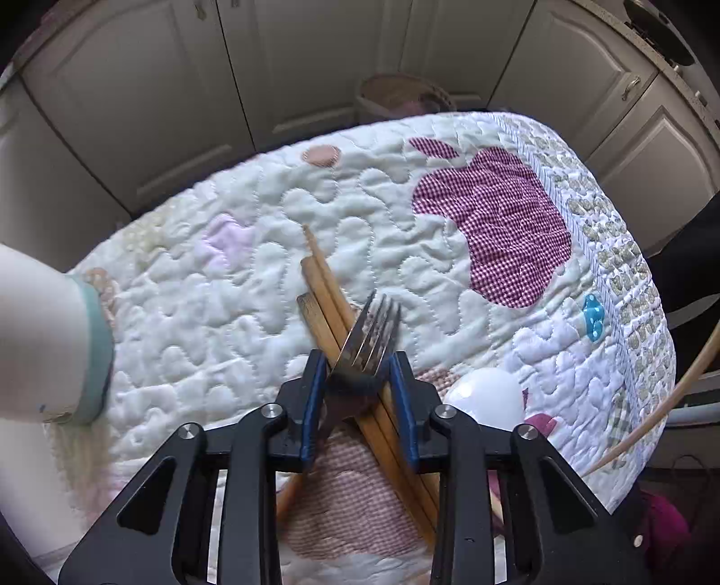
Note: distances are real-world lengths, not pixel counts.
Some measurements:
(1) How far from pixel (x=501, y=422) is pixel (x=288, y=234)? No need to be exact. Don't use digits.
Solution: One hundred fifty-nine millimetres.
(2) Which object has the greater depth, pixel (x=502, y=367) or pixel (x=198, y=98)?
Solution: Pixel (x=198, y=98).
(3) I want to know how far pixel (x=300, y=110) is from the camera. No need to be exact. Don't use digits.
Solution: Six hundred forty-five millimetres.
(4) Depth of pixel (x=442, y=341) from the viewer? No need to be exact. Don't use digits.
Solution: One hundred thirty-nine millimetres.
